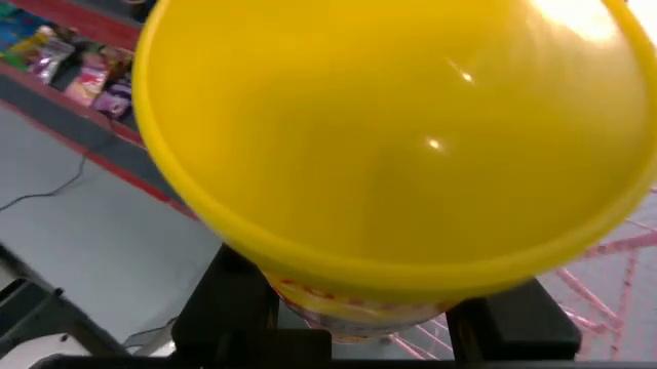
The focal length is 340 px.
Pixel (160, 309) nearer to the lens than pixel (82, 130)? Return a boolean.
True

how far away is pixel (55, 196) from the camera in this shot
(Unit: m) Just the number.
1.41

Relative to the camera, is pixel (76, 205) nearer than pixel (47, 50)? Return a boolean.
False

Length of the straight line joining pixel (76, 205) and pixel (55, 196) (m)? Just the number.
0.12

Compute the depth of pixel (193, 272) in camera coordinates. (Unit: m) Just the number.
1.22

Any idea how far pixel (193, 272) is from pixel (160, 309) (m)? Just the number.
0.15

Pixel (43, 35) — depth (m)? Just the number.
1.12

